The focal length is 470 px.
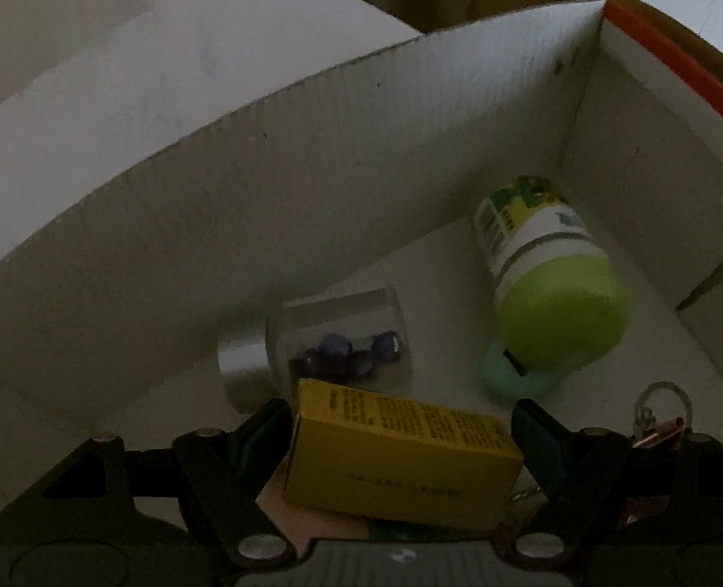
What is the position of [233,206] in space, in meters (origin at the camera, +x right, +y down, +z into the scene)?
(-0.042, -0.028, 0.146)

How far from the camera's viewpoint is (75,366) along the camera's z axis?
0.158 m

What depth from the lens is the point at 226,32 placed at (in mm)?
304

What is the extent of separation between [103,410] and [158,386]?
0.100ft

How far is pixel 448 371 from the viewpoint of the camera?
7.13 inches

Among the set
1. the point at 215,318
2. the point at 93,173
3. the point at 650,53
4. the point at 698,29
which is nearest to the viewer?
the point at 650,53

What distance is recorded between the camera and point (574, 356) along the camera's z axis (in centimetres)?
14.4

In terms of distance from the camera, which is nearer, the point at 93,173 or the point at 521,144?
the point at 521,144

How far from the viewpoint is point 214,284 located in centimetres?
16.8

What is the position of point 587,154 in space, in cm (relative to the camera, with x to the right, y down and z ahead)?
(9.8, -6.2, 18.3)

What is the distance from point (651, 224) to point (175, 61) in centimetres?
32.2

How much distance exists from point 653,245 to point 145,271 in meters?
0.200

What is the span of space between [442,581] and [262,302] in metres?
0.149

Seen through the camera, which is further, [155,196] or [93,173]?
[93,173]

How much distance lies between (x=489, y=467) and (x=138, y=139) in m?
0.273

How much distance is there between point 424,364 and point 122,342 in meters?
0.119

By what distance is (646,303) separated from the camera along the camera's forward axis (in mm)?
185

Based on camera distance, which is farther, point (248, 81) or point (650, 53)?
point (248, 81)

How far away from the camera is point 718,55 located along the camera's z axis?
0.780 ft

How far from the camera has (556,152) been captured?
19.7 cm

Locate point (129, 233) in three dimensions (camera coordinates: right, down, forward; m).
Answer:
(-0.072, -0.018, 0.133)

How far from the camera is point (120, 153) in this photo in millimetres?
263

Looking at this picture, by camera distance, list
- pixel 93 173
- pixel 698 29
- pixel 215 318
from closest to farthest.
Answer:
pixel 215 318
pixel 93 173
pixel 698 29
